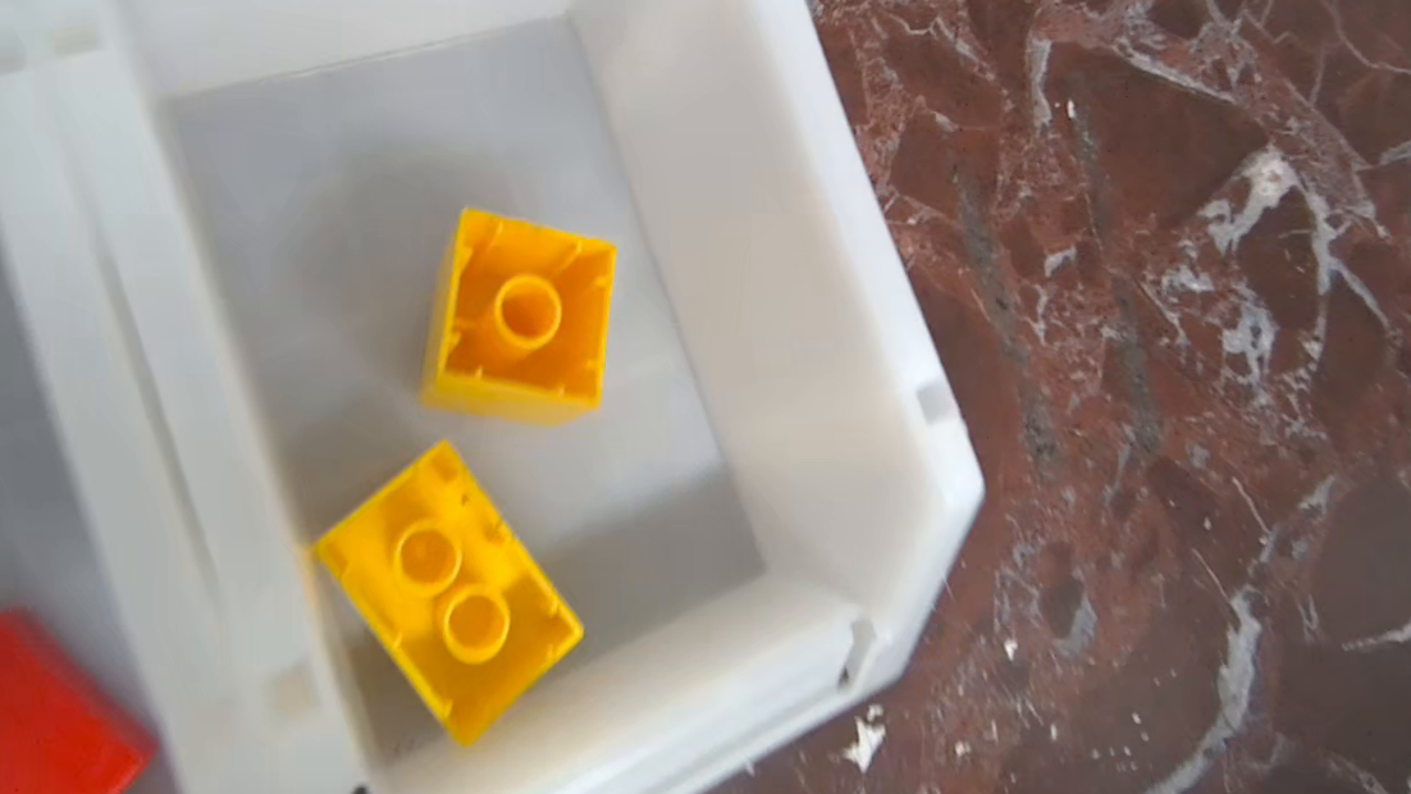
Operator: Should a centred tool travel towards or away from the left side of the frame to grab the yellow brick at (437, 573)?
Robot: towards
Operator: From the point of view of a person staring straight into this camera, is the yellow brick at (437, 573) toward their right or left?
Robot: right
